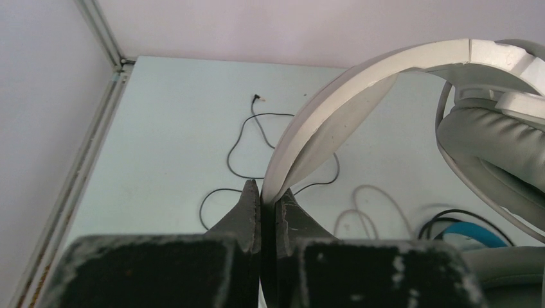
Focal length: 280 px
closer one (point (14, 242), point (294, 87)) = point (14, 242)
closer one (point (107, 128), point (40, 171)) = point (40, 171)
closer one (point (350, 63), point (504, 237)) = point (504, 237)
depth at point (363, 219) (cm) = 53
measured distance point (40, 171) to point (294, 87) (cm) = 56
